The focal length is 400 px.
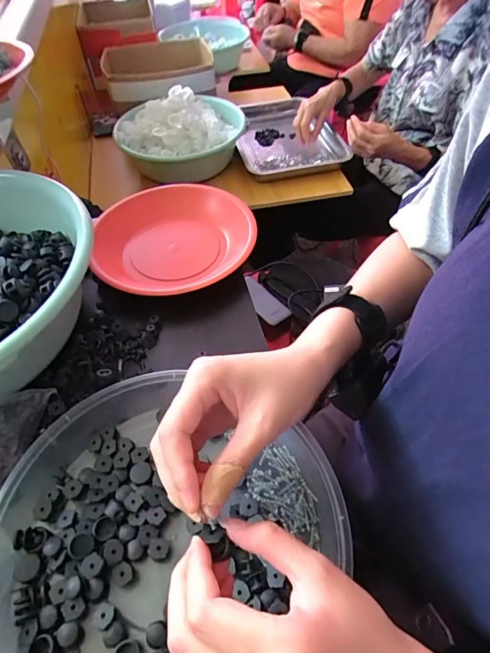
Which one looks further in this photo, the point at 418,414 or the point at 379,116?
the point at 379,116

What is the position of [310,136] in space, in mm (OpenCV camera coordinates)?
(168, -489, 1022)

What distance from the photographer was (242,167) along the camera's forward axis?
1.01 meters

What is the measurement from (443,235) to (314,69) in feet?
5.66

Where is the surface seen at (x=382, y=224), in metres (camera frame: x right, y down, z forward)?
(0.419, -0.312, 1.209)

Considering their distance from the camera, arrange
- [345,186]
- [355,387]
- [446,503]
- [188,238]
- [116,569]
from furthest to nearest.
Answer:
[345,186] > [188,238] > [355,387] > [116,569] > [446,503]

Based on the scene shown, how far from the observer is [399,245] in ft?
1.26

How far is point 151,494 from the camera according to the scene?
0.973 ft

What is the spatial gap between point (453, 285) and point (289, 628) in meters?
0.18

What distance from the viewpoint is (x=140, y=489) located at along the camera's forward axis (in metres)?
0.30

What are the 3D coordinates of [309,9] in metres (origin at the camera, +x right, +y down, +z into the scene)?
(0.243, -1.199, 1.501)

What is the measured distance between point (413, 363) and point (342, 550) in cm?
12.7

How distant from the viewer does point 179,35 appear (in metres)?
1.62

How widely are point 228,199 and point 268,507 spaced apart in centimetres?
36.7

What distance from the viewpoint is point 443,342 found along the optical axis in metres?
0.21

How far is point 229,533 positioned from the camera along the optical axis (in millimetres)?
214

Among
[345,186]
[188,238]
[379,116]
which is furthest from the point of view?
[379,116]

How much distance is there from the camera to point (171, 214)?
1.702ft

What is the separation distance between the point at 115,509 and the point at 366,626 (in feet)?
0.58

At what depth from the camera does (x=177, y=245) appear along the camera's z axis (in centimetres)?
49.1

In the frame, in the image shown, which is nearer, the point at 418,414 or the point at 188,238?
the point at 418,414

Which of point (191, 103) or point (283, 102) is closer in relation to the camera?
point (191, 103)

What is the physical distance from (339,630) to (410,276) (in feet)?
0.93
